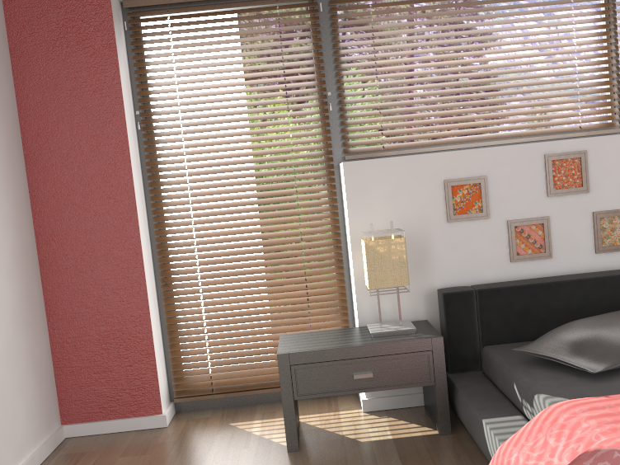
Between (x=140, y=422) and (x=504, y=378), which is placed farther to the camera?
(x=140, y=422)

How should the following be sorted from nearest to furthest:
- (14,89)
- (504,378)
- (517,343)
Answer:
(504,378), (517,343), (14,89)

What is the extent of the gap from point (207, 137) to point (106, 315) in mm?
1008

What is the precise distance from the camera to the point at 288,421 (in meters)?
3.05

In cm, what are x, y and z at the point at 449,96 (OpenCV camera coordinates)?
(72, -70, 375)

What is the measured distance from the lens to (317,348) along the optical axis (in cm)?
307

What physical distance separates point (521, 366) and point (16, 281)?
220 cm

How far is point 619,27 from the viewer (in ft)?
12.3

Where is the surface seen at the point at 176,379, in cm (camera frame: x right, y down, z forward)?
(-69, 76, 378)

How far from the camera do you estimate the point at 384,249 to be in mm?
3159

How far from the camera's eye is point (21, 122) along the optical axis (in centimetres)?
351

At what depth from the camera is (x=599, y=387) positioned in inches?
98.8

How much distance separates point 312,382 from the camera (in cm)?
305

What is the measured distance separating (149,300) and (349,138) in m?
1.28

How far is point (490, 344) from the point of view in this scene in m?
3.30

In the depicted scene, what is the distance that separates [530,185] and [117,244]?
199cm

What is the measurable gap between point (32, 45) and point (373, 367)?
2174 millimetres

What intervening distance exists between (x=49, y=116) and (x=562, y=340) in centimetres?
252

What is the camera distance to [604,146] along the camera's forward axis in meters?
3.44

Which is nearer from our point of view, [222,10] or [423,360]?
[423,360]

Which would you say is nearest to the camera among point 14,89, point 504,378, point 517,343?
point 504,378

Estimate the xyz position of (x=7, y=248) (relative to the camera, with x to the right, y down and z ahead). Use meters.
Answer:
(-1.31, 0.07, 3.20)

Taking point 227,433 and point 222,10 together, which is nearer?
point 227,433
